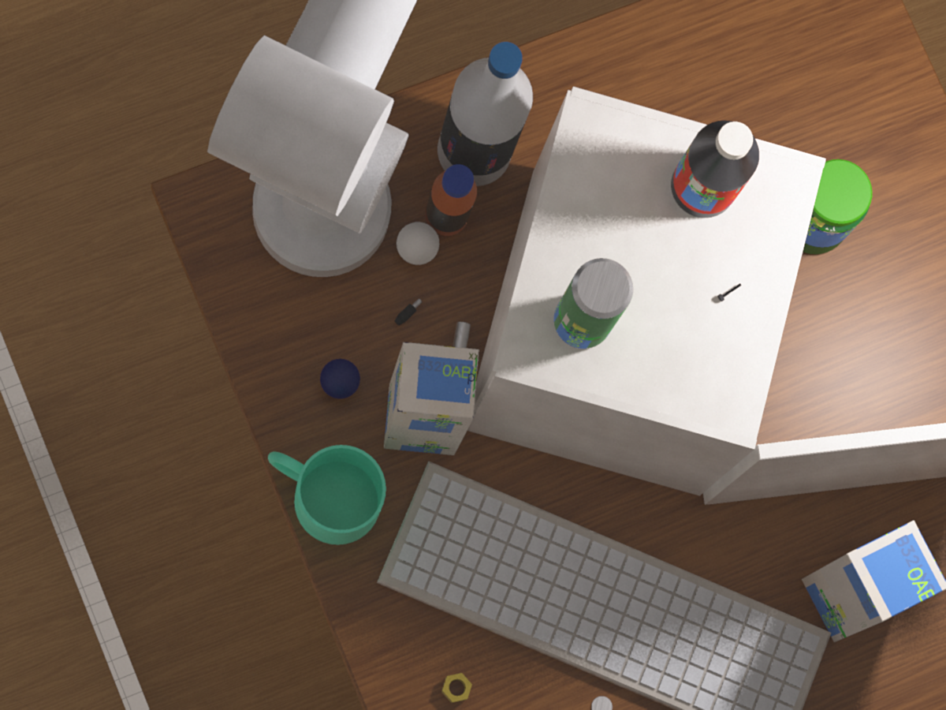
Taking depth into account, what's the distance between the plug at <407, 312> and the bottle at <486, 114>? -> About 0.8 feet apart.
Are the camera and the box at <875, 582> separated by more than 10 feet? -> No.
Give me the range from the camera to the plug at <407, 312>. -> About 8.6 feet from the camera.
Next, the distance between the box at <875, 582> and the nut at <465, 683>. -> ~1.4 feet
